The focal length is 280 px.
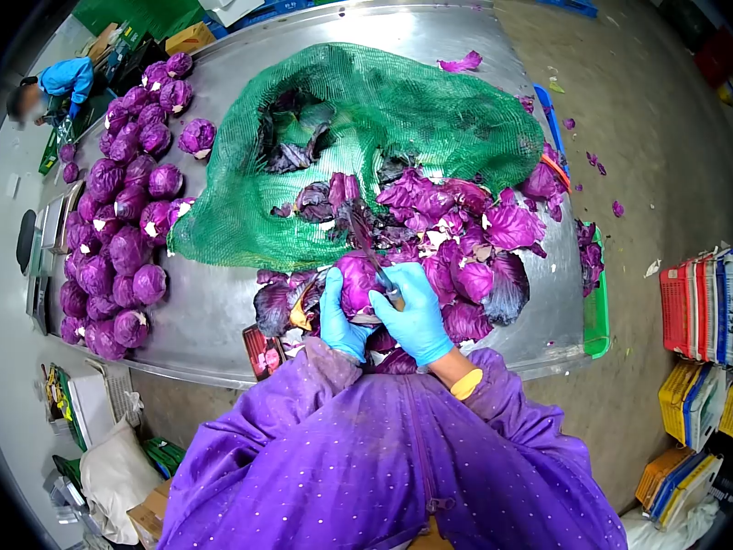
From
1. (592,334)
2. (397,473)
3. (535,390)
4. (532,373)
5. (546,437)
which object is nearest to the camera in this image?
(397,473)

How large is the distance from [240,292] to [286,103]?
0.449 meters

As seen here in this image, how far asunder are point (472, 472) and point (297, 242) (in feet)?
1.620

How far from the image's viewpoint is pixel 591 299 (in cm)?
102.1

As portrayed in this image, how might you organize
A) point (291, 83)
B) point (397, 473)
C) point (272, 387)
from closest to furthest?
point (397, 473)
point (272, 387)
point (291, 83)

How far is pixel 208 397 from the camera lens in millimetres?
1401

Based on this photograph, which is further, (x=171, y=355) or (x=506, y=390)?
(x=171, y=355)

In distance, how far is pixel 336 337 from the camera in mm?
364

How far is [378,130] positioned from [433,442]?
1.788 ft

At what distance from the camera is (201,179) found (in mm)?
612

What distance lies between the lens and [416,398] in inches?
12.89

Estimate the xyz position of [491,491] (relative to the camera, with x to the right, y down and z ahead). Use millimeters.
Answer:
(101, 181, 165)

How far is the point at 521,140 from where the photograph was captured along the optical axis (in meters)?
0.394

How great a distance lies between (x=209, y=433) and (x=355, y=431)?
0.558ft

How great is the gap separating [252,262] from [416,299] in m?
0.336

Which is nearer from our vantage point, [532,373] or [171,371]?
[532,373]

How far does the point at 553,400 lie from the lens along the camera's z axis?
1194 mm

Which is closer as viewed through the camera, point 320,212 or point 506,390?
point 506,390

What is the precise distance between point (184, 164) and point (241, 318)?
49.5cm

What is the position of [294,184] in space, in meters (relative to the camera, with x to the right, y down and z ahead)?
(-0.159, -0.197, 0.583)

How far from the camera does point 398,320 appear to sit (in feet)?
1.107

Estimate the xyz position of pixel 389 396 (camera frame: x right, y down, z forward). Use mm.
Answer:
(29, 158, 342)

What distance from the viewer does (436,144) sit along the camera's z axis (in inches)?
20.91
